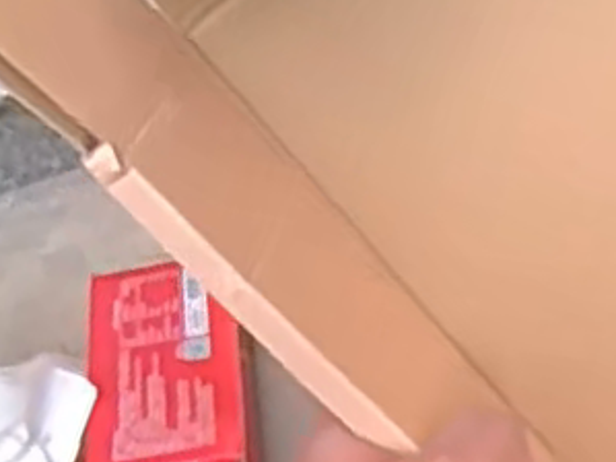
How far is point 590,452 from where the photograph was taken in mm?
465

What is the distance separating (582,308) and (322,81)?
12.9cm

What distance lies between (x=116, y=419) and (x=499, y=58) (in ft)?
1.715

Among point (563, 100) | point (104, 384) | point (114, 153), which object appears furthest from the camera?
point (104, 384)

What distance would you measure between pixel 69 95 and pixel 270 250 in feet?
0.225

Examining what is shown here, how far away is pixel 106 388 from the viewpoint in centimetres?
90.3

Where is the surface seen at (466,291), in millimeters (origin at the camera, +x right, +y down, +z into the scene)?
(56, 21, 449)

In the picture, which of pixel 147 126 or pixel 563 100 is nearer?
pixel 147 126

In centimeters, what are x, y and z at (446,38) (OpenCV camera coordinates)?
(4.6, -6.4, 42.6)

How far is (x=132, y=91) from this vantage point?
14.27 inches

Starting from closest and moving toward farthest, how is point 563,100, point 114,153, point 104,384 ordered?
point 114,153, point 563,100, point 104,384

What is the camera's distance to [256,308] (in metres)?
0.362

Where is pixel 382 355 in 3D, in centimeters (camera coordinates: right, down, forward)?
(2.2, 3.7, 37.9)

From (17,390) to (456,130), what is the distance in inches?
20.61

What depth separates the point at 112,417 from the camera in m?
0.884

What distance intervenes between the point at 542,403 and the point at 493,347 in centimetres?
3.0

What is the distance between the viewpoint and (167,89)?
0.372 m

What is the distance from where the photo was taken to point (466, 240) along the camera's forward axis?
44.6cm

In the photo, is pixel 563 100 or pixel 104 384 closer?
pixel 563 100

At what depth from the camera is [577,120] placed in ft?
1.458

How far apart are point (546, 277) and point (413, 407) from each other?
0.330ft

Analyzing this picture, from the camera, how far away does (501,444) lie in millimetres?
369

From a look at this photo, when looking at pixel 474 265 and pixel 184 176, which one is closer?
pixel 184 176
